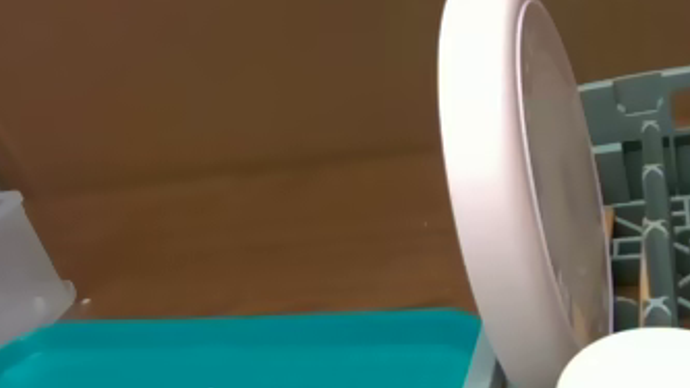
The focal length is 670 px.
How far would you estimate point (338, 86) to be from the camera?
0.696 meters

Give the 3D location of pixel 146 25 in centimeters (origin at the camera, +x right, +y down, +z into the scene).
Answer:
(-20.8, -17.8, 77.0)

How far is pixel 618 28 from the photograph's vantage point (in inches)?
21.51

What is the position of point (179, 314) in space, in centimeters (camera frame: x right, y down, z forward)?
(-12.7, 9.5, 54.7)

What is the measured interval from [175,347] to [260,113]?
1.081 ft

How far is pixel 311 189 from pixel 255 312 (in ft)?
0.658

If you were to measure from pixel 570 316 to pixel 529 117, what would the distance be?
0.200 ft

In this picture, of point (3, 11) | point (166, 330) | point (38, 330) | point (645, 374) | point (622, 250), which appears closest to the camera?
point (645, 374)

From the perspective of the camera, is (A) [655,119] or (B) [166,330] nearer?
(A) [655,119]

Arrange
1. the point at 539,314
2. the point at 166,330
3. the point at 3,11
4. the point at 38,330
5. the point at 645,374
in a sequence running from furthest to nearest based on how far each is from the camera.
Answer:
the point at 3,11
the point at 38,330
the point at 166,330
the point at 539,314
the point at 645,374

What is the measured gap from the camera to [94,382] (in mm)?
490

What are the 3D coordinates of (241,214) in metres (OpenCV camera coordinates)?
(-0.099, 0.022, 0.687)

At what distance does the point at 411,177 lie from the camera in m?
0.632

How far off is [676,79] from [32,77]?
76.9cm

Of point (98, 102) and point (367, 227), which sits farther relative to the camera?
point (98, 102)

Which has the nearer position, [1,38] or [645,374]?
[645,374]

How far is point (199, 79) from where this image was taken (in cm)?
77.3

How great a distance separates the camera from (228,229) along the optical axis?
0.666 meters

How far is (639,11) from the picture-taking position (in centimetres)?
53.3

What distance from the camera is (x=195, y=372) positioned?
45.8 centimetres

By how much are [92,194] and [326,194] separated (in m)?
0.390

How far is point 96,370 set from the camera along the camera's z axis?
0.504 meters

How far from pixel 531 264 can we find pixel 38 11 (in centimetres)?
79.1
